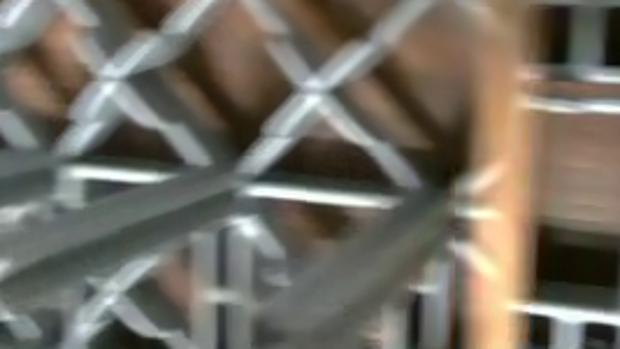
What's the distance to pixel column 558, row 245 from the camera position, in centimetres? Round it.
16 centimetres.
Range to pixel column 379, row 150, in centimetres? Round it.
17 centimetres.
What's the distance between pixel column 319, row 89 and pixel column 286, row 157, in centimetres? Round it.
2 centimetres.
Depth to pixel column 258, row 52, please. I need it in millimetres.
186 millimetres.
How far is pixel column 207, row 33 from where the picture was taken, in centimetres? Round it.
19 centimetres.
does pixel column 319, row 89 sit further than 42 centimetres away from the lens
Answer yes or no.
No.
